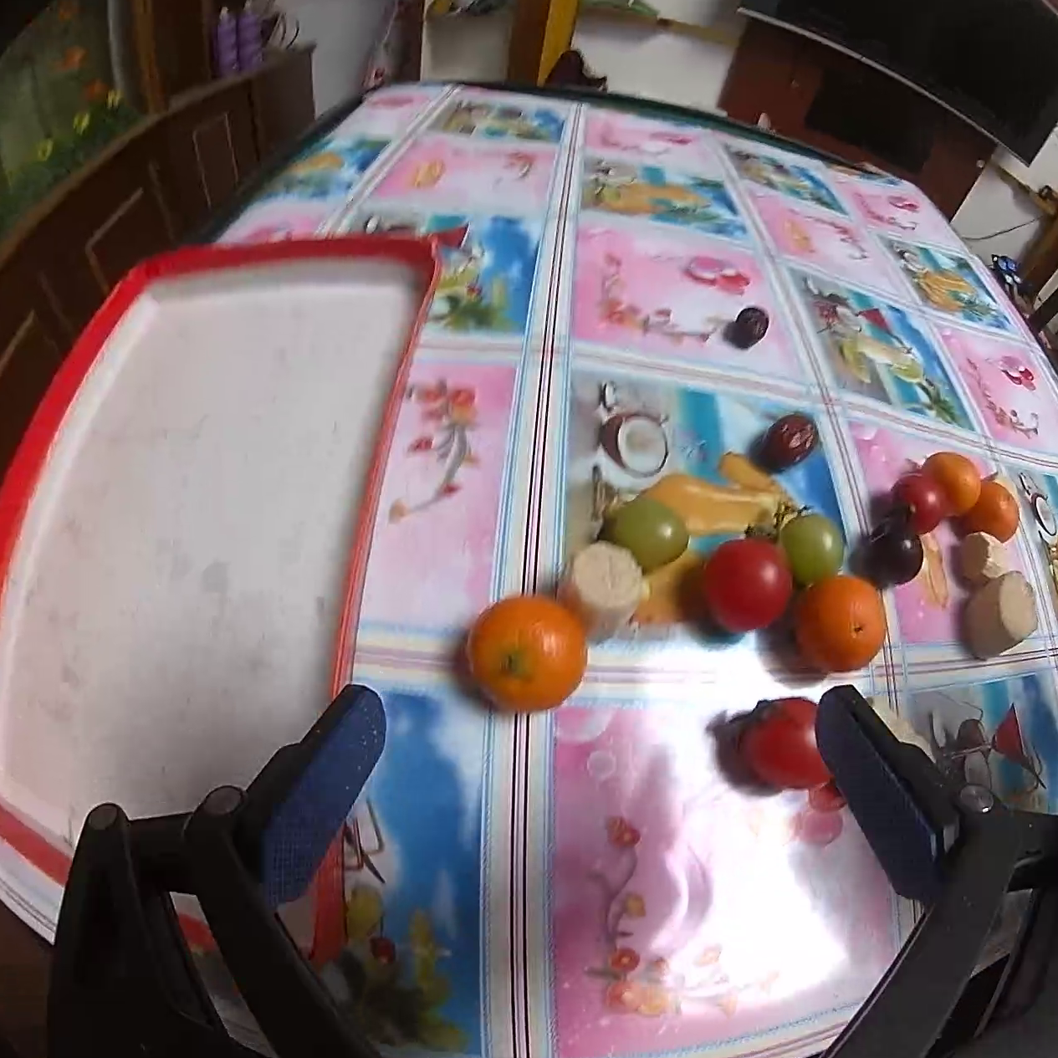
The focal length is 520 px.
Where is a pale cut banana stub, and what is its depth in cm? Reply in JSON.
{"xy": [999, 613], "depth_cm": 18.0}
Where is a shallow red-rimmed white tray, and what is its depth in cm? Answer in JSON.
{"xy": [223, 621], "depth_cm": 14.2}
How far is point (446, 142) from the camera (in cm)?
32.8
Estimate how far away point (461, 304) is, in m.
0.233
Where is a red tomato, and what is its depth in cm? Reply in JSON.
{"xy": [748, 582], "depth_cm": 16.1}
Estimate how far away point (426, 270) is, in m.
0.218
